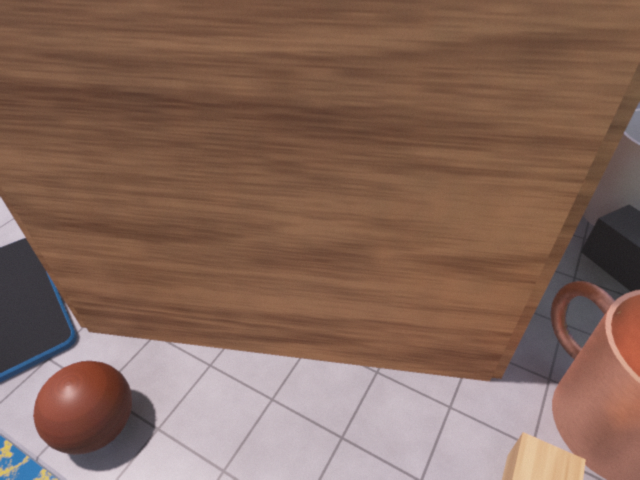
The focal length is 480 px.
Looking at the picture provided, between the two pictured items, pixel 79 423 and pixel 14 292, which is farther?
pixel 14 292

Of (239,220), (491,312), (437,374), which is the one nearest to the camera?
(239,220)

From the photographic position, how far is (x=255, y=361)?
1.185 ft

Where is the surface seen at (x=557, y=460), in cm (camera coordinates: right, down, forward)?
(13.6, 12.6, 27.4)

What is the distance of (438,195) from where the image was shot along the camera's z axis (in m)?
0.237

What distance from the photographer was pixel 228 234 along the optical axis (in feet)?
0.916

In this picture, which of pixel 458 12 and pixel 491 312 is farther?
pixel 491 312

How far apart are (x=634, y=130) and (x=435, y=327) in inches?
12.13

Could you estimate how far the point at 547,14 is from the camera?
0.174m

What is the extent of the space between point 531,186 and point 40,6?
0.754ft

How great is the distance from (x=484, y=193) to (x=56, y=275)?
28.6 cm

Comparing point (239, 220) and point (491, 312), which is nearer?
point (239, 220)

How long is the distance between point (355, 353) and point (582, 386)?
145 mm

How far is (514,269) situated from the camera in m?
0.265

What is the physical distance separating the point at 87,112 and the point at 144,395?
205mm

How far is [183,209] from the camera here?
0.270m

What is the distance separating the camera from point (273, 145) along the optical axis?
23.1 centimetres

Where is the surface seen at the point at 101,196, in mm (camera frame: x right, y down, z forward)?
(-125, -25, 273)

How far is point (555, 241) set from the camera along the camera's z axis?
0.825 ft

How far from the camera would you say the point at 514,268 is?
0.868 ft

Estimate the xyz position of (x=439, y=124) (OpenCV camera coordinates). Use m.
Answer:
(0.053, -0.051, 0.210)

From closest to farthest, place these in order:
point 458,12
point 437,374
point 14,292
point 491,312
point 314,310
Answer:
point 458,12, point 491,312, point 314,310, point 437,374, point 14,292

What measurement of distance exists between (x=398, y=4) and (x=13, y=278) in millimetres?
395
